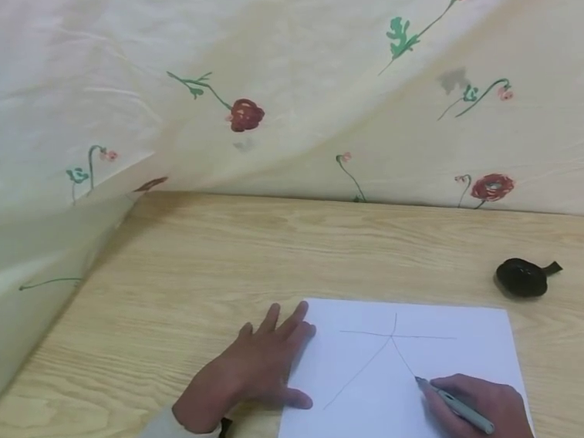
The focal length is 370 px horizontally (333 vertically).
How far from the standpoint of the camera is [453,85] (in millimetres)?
481

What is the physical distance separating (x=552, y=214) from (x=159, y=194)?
0.742 meters

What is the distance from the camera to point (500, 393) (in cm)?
34.8

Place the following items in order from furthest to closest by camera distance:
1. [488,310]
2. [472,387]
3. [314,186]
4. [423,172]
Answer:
[314,186], [423,172], [488,310], [472,387]

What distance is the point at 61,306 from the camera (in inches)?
24.25

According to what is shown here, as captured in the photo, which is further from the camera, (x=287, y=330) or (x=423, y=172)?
(x=423, y=172)

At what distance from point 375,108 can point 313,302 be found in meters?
0.335

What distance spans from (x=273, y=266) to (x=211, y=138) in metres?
0.258

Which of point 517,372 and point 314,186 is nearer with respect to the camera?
point 517,372

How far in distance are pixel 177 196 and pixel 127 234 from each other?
0.123 metres

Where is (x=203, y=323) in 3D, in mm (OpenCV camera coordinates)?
(-125, 169, 560)

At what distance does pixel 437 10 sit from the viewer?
0.421m

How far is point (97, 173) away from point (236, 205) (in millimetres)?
243

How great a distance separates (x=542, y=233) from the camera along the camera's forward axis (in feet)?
1.807

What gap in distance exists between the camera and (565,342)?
0.440 metres

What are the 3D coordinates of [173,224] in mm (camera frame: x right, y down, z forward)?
(-210, 10, 709)

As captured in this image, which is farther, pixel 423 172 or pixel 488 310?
pixel 423 172

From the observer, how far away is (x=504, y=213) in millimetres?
602

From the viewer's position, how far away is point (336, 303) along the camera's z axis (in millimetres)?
544

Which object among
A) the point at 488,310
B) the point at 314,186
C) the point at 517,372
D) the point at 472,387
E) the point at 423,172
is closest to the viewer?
the point at 472,387

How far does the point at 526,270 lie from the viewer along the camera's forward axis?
49.9 cm

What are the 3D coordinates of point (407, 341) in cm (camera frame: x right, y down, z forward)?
(15.7, 18.7, 48.2)

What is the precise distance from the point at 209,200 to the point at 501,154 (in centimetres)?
54.1
